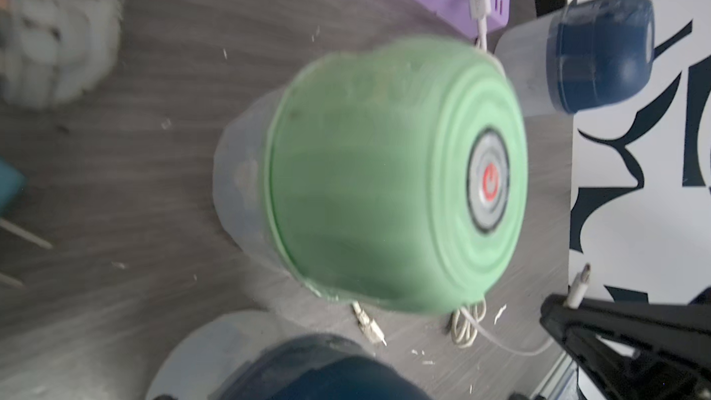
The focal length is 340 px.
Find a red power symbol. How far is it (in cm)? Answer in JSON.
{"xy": [489, 182], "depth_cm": 9.4}
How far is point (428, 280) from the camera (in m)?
0.09
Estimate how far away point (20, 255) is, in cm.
11.2
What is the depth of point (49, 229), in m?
0.12
